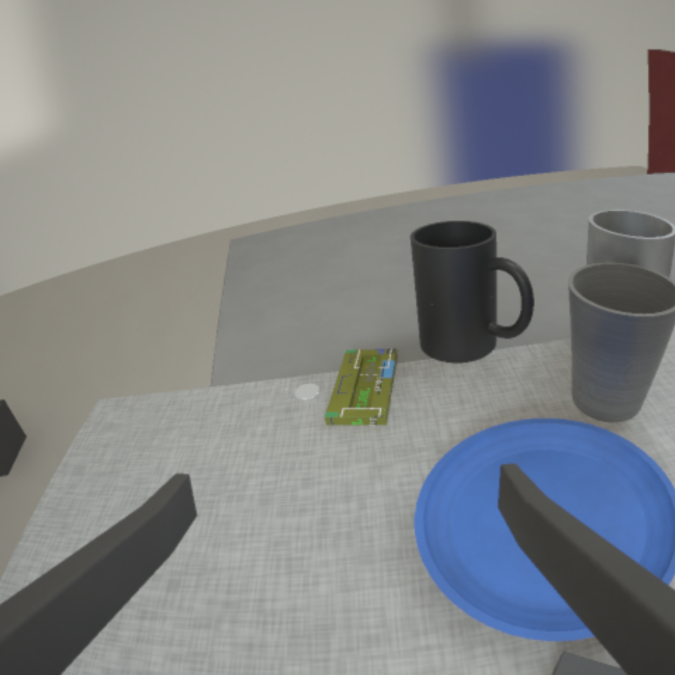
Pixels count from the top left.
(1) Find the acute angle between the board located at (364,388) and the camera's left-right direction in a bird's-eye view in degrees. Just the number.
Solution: 79
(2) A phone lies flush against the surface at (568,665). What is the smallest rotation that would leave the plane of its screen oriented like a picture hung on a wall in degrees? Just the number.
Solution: 89
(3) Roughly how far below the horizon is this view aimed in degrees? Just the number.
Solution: 30
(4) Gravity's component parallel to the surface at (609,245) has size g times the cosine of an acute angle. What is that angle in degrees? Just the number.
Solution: 0
